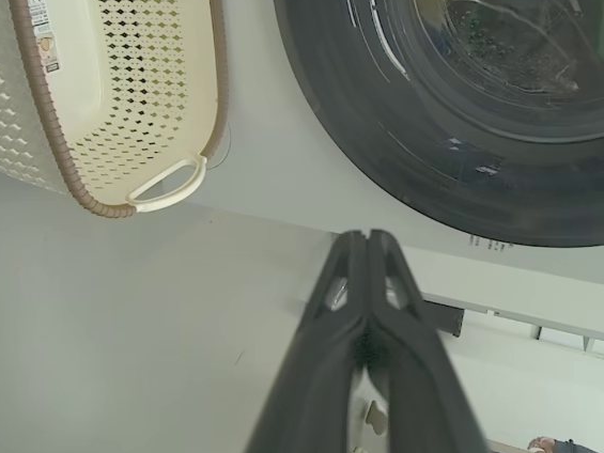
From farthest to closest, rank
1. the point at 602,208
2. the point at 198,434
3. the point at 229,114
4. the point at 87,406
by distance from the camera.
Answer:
the point at 198,434, the point at 87,406, the point at 229,114, the point at 602,208

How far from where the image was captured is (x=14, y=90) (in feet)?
1.157

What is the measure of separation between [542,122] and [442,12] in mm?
141

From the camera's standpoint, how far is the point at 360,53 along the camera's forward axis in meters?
0.486

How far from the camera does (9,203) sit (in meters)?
0.551

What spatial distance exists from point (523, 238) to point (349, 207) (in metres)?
0.181

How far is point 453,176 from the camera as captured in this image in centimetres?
47.4

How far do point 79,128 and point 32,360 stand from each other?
0.257 meters

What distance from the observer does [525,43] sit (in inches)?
17.58

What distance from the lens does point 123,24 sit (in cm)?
53.9

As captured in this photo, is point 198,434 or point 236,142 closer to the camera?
point 236,142

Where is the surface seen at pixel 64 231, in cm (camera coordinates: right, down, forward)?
(-26.7, 0.4, 62.9)

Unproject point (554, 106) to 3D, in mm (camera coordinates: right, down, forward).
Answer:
(230, -108, 444)

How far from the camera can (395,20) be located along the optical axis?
47.9 centimetres

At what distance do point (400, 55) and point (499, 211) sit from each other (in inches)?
7.02

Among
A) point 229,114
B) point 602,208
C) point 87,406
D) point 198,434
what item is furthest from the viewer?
point 198,434

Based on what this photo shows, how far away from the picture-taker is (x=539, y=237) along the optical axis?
0.459m

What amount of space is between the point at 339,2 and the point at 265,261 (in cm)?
82.0

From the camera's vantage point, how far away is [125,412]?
79.7 centimetres

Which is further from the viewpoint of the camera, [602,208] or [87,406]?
[87,406]

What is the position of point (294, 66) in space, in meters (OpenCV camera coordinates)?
(-0.007, -0.147, 0.474)

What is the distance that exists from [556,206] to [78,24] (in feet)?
1.658
